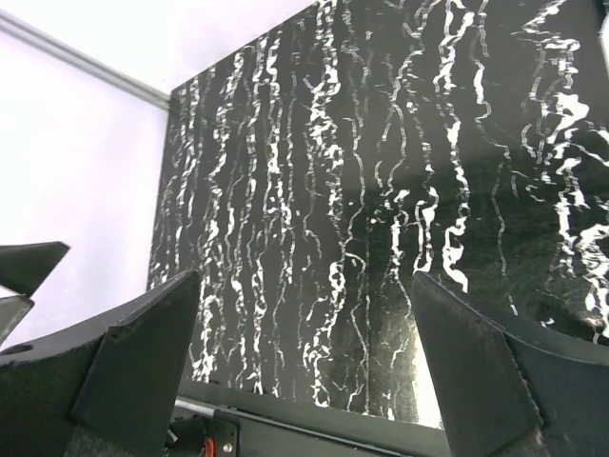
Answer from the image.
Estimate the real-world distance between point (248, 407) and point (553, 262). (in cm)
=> 48.8 cm
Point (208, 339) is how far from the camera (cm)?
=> 69.8 cm
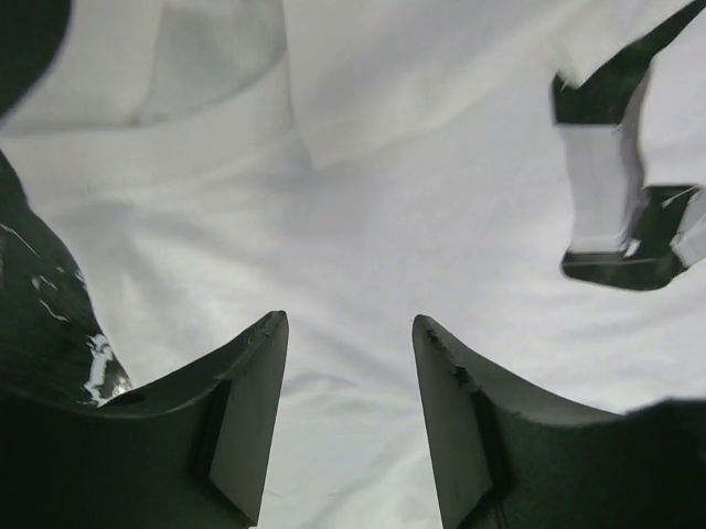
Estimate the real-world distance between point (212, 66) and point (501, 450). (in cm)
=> 15.4 cm
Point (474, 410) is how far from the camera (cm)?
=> 7.7 cm
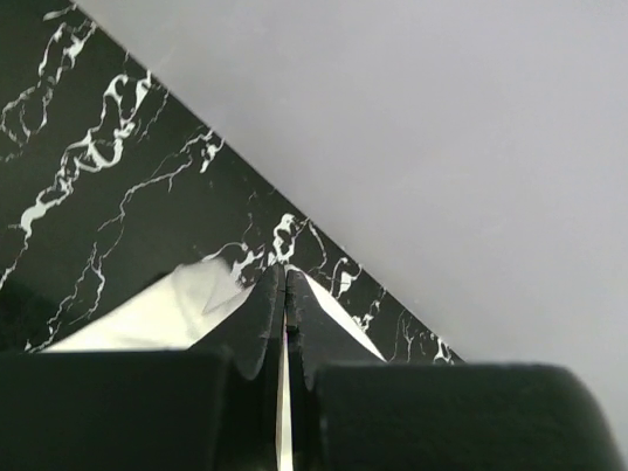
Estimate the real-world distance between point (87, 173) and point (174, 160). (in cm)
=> 6.4 cm
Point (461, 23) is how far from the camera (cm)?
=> 22.4 cm
